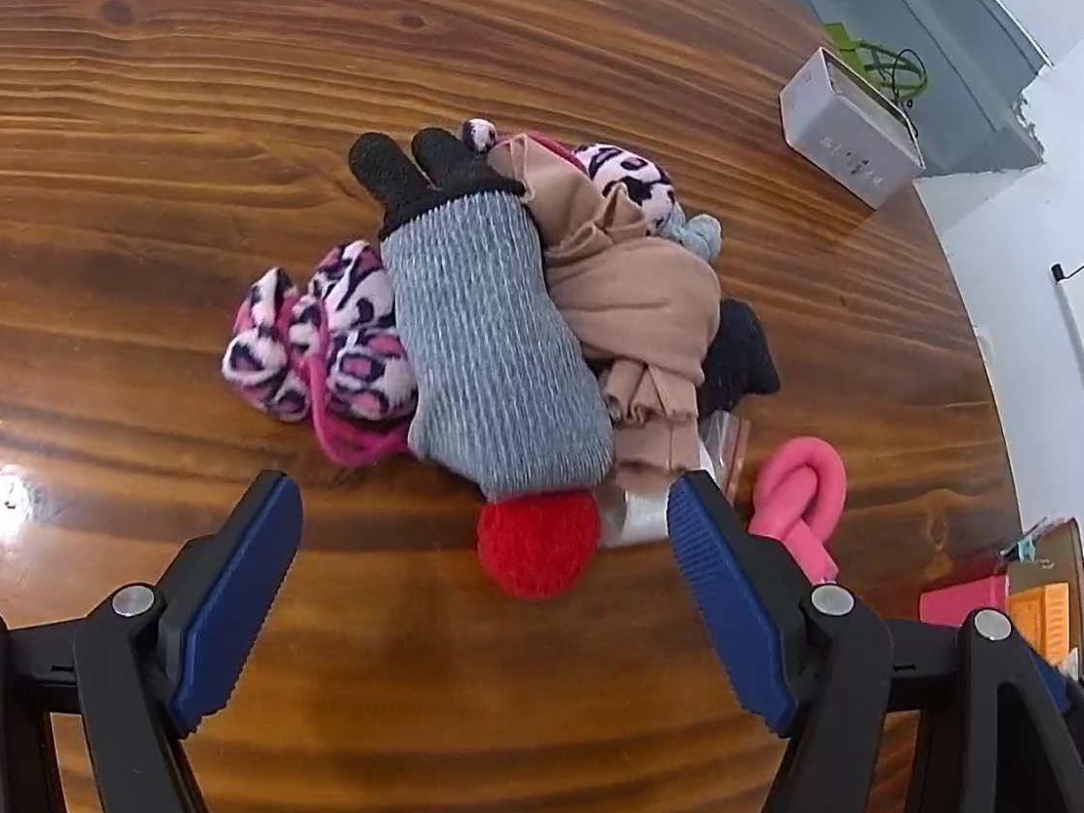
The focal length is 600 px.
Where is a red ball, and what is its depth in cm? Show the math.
Pixel: (536, 543)
Edge pixels: (477, 553), (598, 540)
Apparent span = √((598 − 477)² + (553 − 540)²) = 122 px
Actual span ≈ 3.7 cm
Depth = focal length × actual span / apparent span = 600 × 3.7 / 122 = 18.2 cm
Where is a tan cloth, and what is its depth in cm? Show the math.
Pixel: (639, 300)
Edge pixels: (585, 175), (699, 456)
Apparent span = √((699 − 585)² + (456 − 175)²) = 303 px
Actual span ≈ 9.6 cm
Depth = focal length × actual span / apparent span = 600 × 9.6 / 303 = 19.0 cm
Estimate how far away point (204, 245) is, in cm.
21.6
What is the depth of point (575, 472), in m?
0.17
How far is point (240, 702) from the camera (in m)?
0.15
